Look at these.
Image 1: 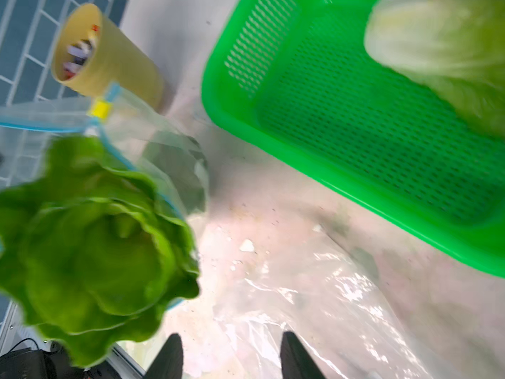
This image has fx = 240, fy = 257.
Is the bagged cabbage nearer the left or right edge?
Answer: left
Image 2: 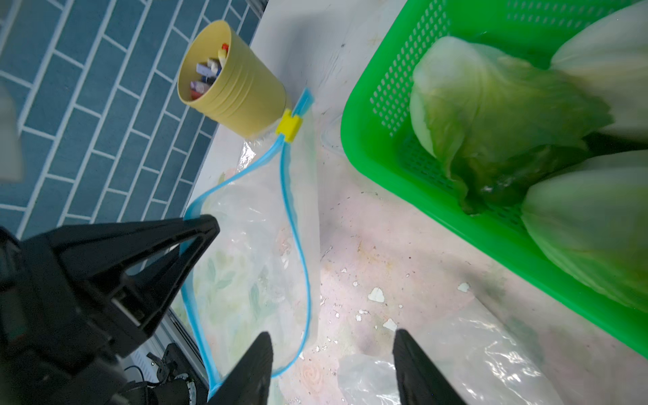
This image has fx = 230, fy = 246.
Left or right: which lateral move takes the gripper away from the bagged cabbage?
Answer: left
